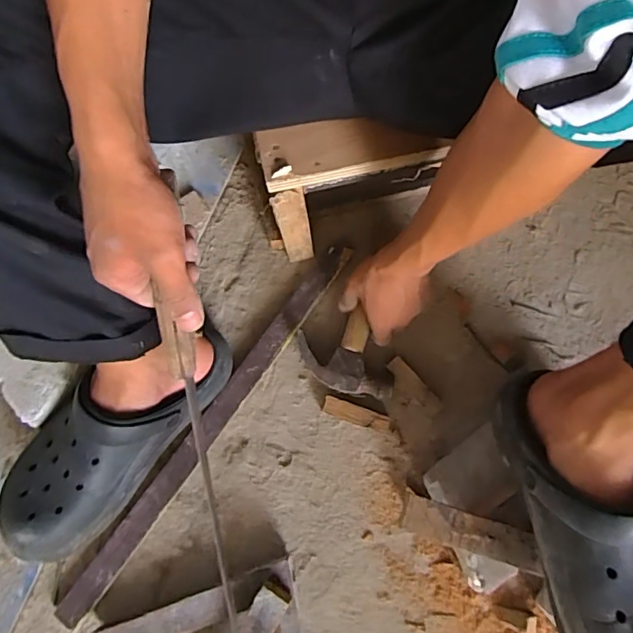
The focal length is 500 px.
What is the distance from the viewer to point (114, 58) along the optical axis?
29.1cm

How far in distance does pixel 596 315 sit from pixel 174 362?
1.706ft

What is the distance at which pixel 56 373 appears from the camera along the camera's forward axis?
1.816 ft

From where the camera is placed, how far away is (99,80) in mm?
284

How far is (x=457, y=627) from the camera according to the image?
55.7 centimetres

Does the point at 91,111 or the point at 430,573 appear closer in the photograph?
the point at 91,111

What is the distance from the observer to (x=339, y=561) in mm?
574

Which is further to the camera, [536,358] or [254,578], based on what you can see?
[536,358]

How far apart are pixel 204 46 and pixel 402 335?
1.296 ft

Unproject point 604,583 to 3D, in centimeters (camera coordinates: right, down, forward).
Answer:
(21.3, 19.3, 38.3)

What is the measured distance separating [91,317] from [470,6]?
0.397m

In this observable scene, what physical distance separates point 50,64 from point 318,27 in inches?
7.34

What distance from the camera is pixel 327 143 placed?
1.463 feet

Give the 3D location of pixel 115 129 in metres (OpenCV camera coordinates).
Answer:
(-0.119, -0.113, 0.293)

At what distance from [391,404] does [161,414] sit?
0.849 ft

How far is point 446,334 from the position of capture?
0.622 meters

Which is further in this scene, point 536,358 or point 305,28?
point 536,358

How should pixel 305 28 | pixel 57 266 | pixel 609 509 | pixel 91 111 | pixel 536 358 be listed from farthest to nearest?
pixel 536 358 → pixel 57 266 → pixel 609 509 → pixel 305 28 → pixel 91 111

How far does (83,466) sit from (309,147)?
378 mm

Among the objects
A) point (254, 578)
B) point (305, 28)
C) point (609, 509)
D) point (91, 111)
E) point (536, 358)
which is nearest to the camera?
point (91, 111)

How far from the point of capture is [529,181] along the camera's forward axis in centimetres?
27.3

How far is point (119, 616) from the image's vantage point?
0.566m

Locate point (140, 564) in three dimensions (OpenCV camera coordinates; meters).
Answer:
(-0.186, 0.259, 0.580)
